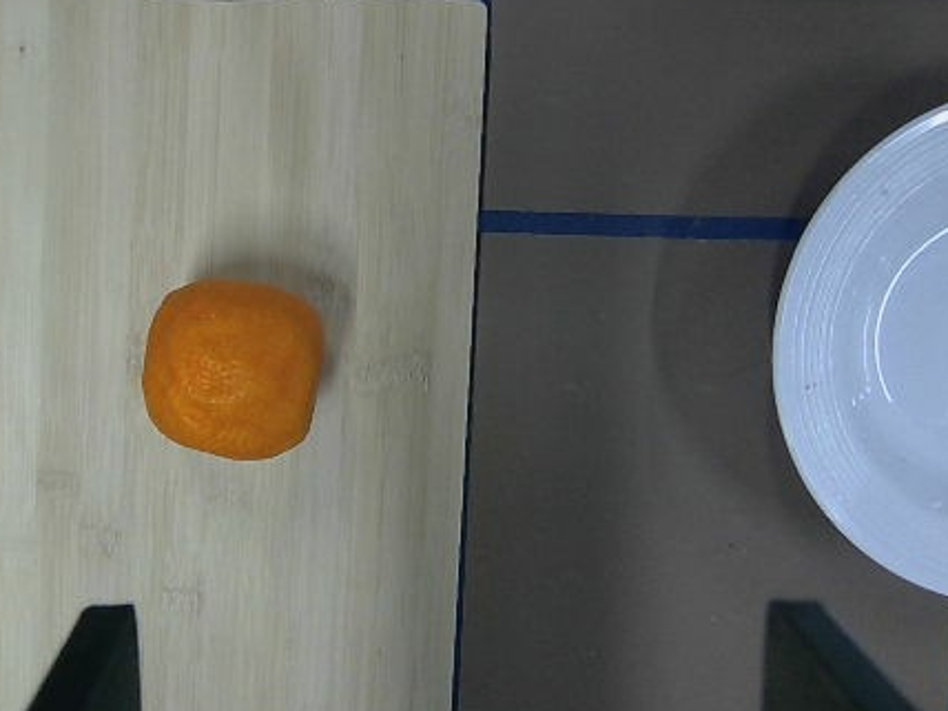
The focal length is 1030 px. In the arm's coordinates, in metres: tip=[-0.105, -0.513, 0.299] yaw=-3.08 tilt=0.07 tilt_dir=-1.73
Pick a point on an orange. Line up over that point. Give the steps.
Orange: at (231, 373)
Spot straight below the gripper: (387, 360)
Error right in the picture ≈ -0.061 m
Error up in the picture ≈ 0.007 m
Picture right, in the arm's axes = (cos(yaw), sin(yaw)) = (cos(-3.08), sin(-3.08)) = (-0.998, -0.062)
Picture up, in the arm's axes = (-sin(yaw), cos(yaw)) = (0.062, -0.998)
Move = error right × picture right + error up × picture up = -0.061 × (-0.998, -0.062) + 0.007 × (0.062, -0.998) = (0.061, -0.003) m
Target = tip + move = (-0.105, -0.513) + (0.061, -0.003) = (-0.044, -0.516) m
Length of the move = √(0.061² + (-0.003)²) = 0.061 m
Lined up before the move (within 0.02 m)? 0.061 ≥ 0.02, so no
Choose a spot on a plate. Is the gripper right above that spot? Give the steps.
Plate: at (920, 322)
Spot straight below the gripper: (387, 360)
Error right in the picture ≈ 0.237 m
Error up in the picture ≈ 0.010 m
Picture right, in the arm's axes = (cos(yaw), sin(yaw)) = (cos(-3.08), sin(-3.08)) = (-0.998, -0.062)
Picture up, in the arm's axes = (-sin(yaw), cos(yaw)) = (0.062, -0.998)
Move = error right × picture right + error up × picture up = 0.237 × (-0.998, -0.062) + 0.010 × (0.062, -0.998) = (-0.236, -0.025) m
Target = tip + move = (-0.105, -0.513) + (-0.236, -0.025) = (-0.341, -0.538) m
Length of the move = √((-0.236)² + (-0.025)²) = 0.237 m
Lined up (within 0.02 m)? 0.237 ≥ 0.02, so no
